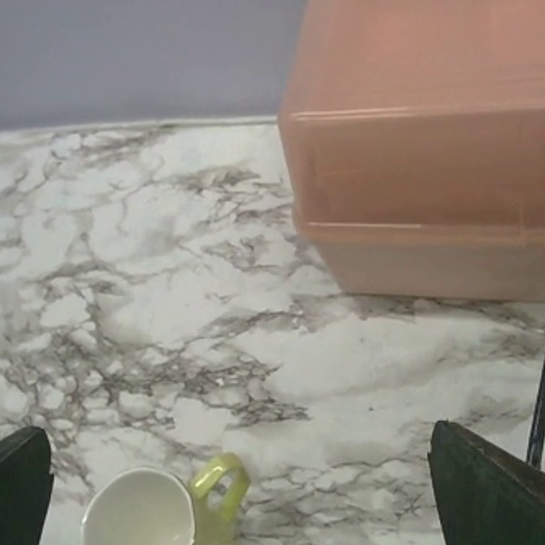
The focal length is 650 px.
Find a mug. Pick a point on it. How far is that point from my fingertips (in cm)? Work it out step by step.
Where the fingertips would meet: at (238, 439), depth ~ 14.9 cm
Mug: at (156, 542), depth ~ 46.4 cm
Forward = object depth - fingertip depth = 46.4 - 14.9 = 31.5 cm
Right of the fingertips ~ -7.2 cm
Down from the fingertips ~ 11.7 cm
Total distance = sqrt(forward**2 + right**2 + down**2) = sqrt(31.5**2 + (-7.2)**2 + 11.7**2) = 34.4 cm
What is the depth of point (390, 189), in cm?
42.3
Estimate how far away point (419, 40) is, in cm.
39.6
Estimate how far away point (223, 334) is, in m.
0.59
